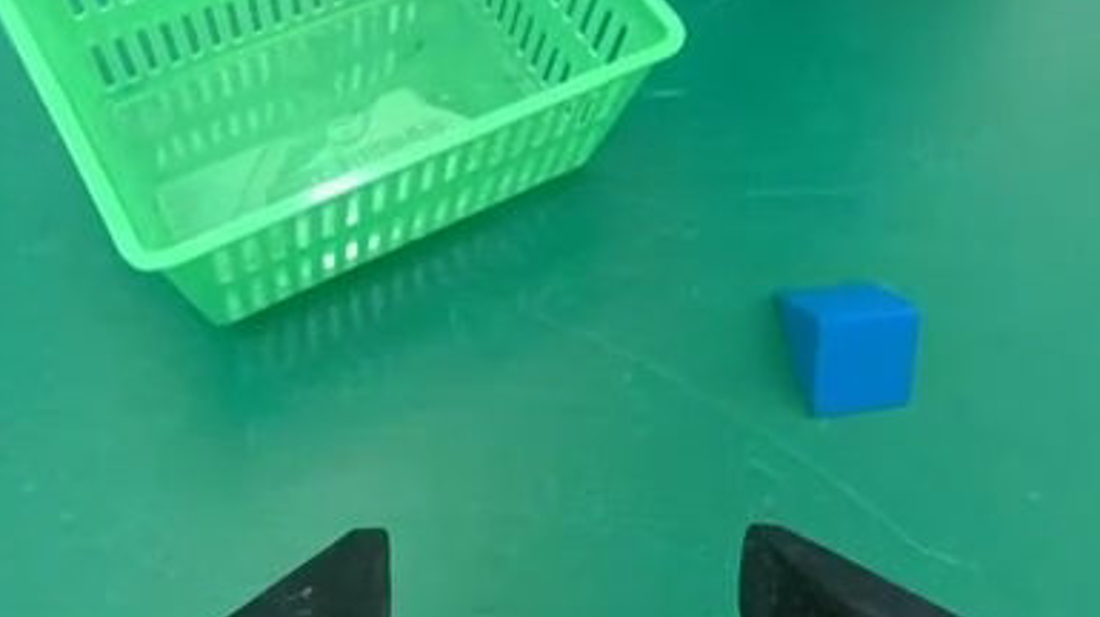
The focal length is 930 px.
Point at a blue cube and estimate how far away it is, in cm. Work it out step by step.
Location: (850, 324)
Edges: (845, 287), (861, 409)
Size in pixels = sqrt((861 - 845)^2 + (409 - 287)^2) = 123 px
Real size ≈ 3.5 cm
Distance = focal length * real size / size in pixels = 930 * 3.5 / 123 = 26.5 cm
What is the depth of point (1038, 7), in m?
0.33
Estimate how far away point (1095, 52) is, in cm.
32.2
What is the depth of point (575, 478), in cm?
24.5
